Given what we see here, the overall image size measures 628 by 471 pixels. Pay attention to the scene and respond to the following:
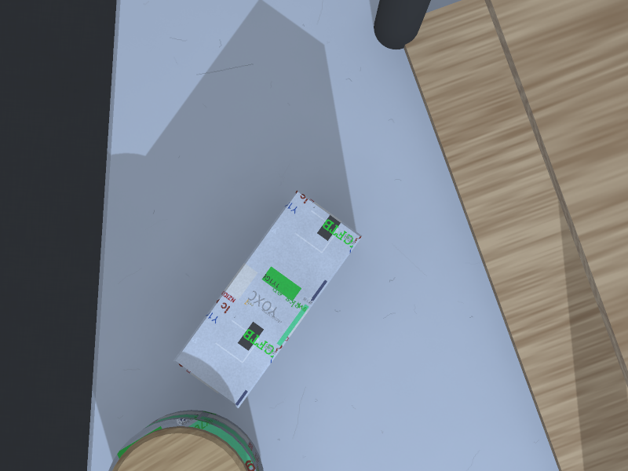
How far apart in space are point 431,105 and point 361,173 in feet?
0.144

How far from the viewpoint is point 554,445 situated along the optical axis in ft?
2.732

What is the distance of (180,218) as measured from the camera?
2.781 feet

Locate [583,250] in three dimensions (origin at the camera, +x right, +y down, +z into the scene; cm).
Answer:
(7.8, 0.4, 54.8)

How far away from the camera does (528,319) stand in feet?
2.739

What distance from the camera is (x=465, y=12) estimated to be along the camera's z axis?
2.756ft

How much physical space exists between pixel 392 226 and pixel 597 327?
0.333ft

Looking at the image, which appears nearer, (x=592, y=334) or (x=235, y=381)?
(x=235, y=381)

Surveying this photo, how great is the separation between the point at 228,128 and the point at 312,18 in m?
0.062

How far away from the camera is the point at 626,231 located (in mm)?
548

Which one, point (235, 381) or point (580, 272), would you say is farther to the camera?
point (580, 272)

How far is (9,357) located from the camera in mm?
1466

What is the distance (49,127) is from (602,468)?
74.6cm

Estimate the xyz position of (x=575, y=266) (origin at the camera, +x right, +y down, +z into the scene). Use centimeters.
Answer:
(11.5, 1.4, 83.6)

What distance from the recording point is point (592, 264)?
1.797 feet

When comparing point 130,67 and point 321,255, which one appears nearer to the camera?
point 321,255

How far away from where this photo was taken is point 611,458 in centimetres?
83.3
